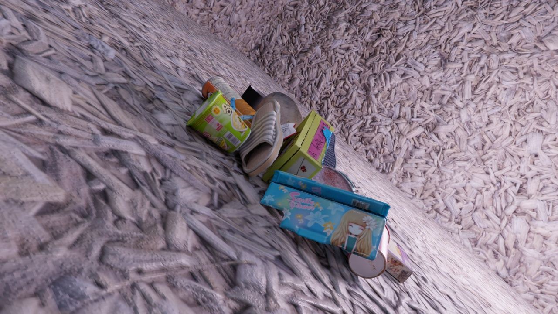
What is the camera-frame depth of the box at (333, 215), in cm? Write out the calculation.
Edges: (263, 195), (383, 233)
Real size across the view ≈ 23.3 cm
Size in the image = √((383 - 263)² + (233 - 195)²) = 126 px
Focal length ≈ 400 px
Distance = focal length × real size / size in the image = 400 × 23.3 / 126 = 74.0 cm
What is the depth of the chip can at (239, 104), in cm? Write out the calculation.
Edges: (205, 82), (254, 114)
Real size across the view ≈ 15.8 cm
Size in the image = √((254 - 205)² + (114 - 82)²) = 59 px
Distance = focal length × real size / size in the image = 400 × 15.8 / 59 = 107.1 cm
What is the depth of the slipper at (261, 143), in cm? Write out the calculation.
Edges: (279, 103), (248, 174)
Real size across the view ≈ 17.2 cm
Size in the image = √((279 - 248)² + (174 - 103)²) = 77 px
Distance = focal length × real size / size in the image = 400 × 17.2 / 77 = 89.4 cm
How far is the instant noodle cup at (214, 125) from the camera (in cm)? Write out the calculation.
Edges: (200, 106), (243, 143)
Real size across the view ≈ 11.9 cm
Size in the image = √((243 - 200)² + (143 - 106)²) = 57 px
Distance = focal length × real size / size in the image = 400 × 11.9 / 57 = 83.5 cm
